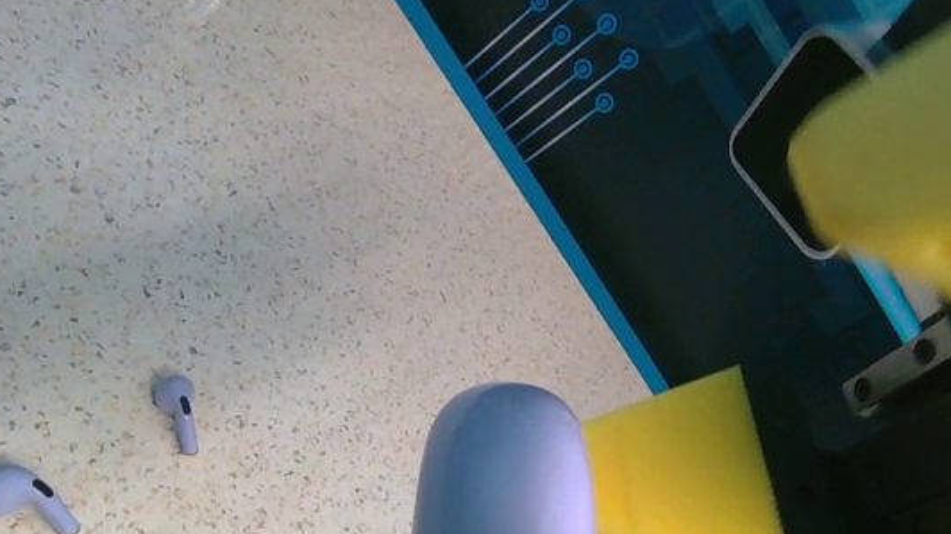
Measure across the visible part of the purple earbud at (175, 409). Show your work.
Actual span ~ 2.6 cm
Edges: (173, 375), (177, 439)
Span in pixels = sqrt((177 - 173)**2 + (439 - 375)**2) = 64 px
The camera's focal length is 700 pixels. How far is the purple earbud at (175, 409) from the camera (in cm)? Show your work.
Distance from the camera = focal length * actual span / span in pixels = 700 * 2.6 / 64 = 28.4 cm
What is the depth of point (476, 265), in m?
0.515
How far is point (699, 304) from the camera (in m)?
0.667
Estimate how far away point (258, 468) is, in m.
0.301
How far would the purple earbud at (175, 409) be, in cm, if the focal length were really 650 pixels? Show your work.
Distance from the camera = focal length * actual span / span in pixels = 650 * 2.6 / 64 = 26.4 cm
